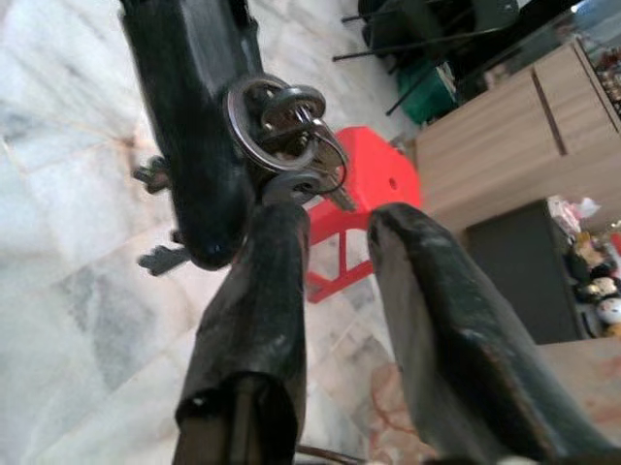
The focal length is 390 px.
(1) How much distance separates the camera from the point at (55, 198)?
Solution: About 81.7 centimeters.
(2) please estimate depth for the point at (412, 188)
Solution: The point at (412, 188) sits about 102.9 centimeters away.
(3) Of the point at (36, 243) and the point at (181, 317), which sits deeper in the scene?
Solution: It's the point at (181, 317).
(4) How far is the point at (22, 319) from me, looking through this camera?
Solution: 70.4 centimeters or so.
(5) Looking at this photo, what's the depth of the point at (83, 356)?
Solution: 74.7 centimeters from the camera.
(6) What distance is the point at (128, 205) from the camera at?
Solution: Its depth is about 91.6 centimeters.
